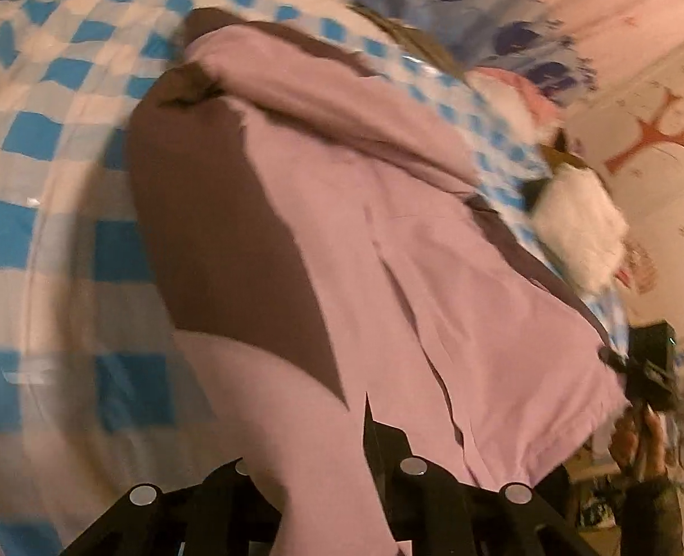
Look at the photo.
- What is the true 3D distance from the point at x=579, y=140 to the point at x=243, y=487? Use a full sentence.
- As the crow flies, the point at x=579, y=140 to the point at x=243, y=487 is 2.033 m.
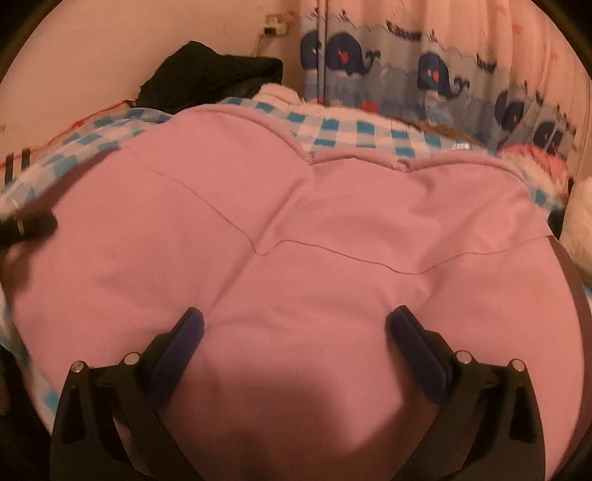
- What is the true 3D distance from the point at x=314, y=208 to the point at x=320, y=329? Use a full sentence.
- As the crow flies, the point at x=314, y=208 to the point at x=320, y=329 is 0.087 m.
